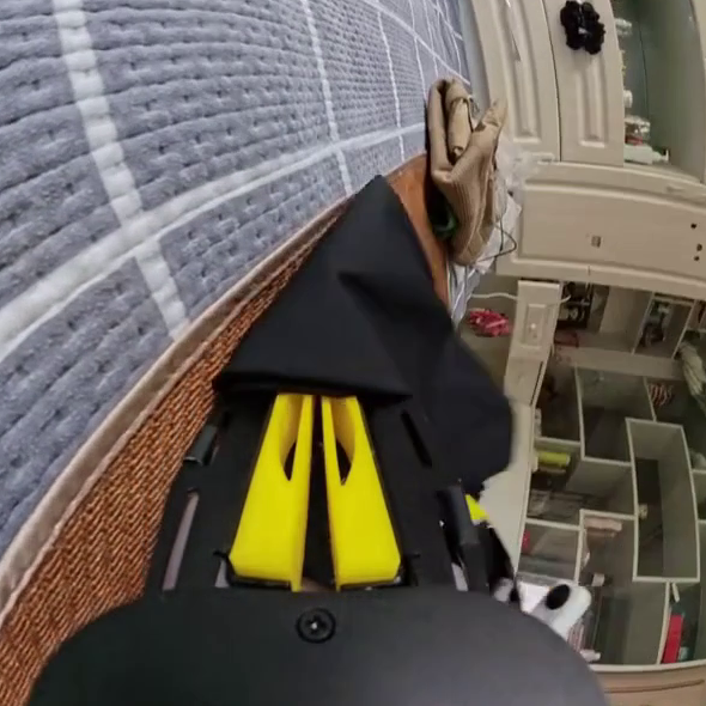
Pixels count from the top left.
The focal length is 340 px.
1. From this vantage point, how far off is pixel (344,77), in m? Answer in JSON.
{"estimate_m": 0.37}
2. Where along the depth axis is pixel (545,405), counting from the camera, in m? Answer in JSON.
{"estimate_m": 3.54}
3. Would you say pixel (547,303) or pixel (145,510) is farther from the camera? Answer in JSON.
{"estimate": "pixel (547,303)"}
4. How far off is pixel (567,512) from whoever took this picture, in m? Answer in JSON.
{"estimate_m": 2.73}
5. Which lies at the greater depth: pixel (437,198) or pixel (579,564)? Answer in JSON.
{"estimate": "pixel (579,564)"}
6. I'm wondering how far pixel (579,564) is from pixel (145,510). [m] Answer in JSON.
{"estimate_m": 3.08}
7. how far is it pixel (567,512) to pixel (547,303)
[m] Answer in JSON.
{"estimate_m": 2.11}
